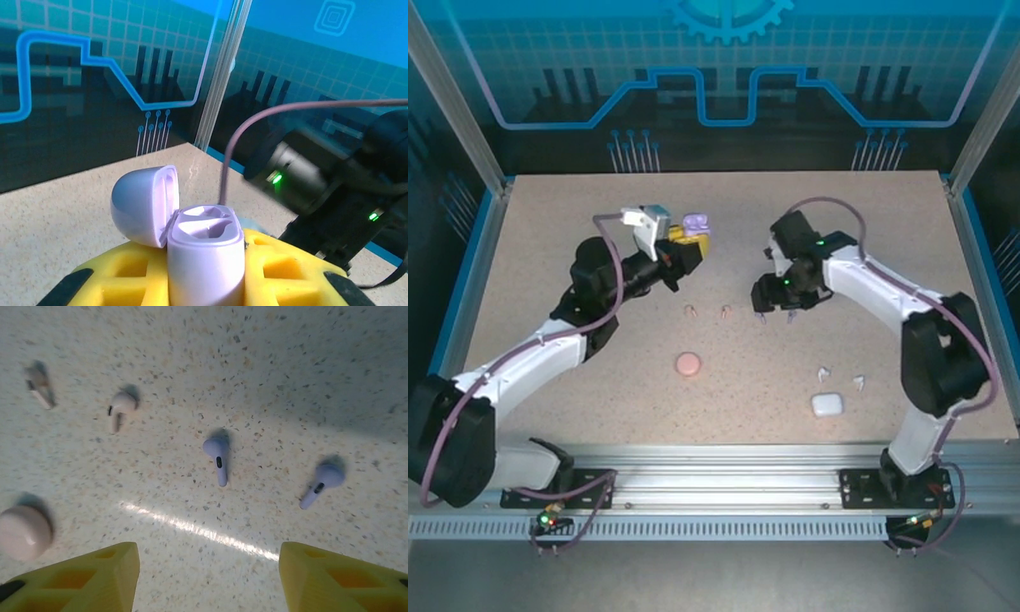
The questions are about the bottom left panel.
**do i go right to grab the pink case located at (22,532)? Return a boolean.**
False

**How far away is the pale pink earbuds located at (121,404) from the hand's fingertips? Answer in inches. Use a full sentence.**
From the fingertips, the distance to the pale pink earbuds located at (121,404) comes to 4.7 in.

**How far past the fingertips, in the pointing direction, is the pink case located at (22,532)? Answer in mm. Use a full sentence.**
To be level with the pink case located at (22,532), the gripper must still advance 90 mm.

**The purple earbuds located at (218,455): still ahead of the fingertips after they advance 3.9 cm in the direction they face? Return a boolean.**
True

